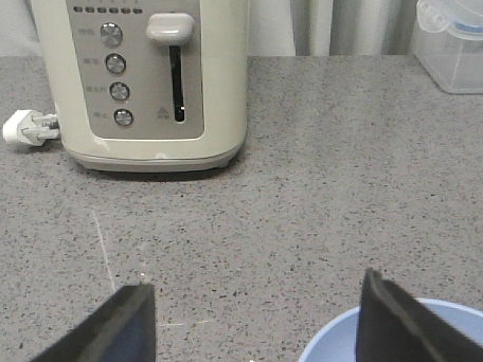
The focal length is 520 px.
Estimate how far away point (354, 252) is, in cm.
36.5
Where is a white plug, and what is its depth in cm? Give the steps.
Position in the image: (28, 128)
Edge pixels: (31, 110), (31, 146)
Apparent span = 146 − 110 = 36 px
True span ≈ 3.1 cm
Depth = focal length × true span ÷ apparent span = 520 × 3.1 ÷ 36 = 44.8 cm
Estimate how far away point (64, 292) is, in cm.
33.0
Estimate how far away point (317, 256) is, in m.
0.361
